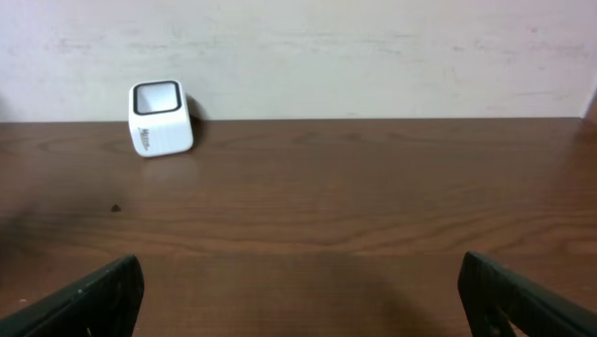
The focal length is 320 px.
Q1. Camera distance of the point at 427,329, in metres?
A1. 0.249 m

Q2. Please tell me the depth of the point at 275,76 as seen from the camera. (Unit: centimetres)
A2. 57.5 cm

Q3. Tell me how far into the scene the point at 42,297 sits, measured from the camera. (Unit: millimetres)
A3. 278 mm

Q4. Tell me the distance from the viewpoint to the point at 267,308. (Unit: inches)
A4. 10.5 in

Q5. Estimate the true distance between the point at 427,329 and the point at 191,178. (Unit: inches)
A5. 13.3 in

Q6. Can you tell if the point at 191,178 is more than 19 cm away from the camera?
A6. Yes

